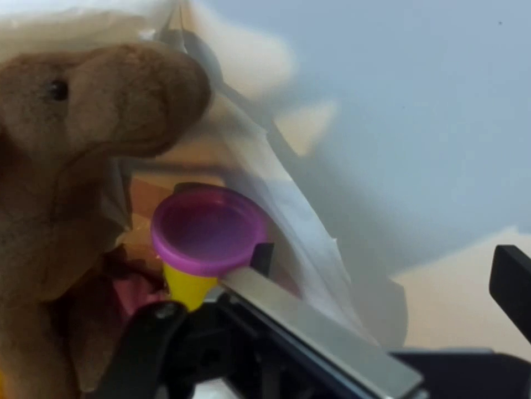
With the gripper camera view in mind, would the magenta lid be narrower than 110 millimetres?
Answer: yes
Using the brown plush moose as the anchor, say whether the magenta lid is right or left of it in the image.
Answer: right
The brown plush moose is fixed. To meet it, should the magenta lid go farther from the camera or closer to the camera? Reply with one of those two words.
Answer: closer
To land on the brown plush moose, should the magenta lid move up or down on screen?
Answer: up
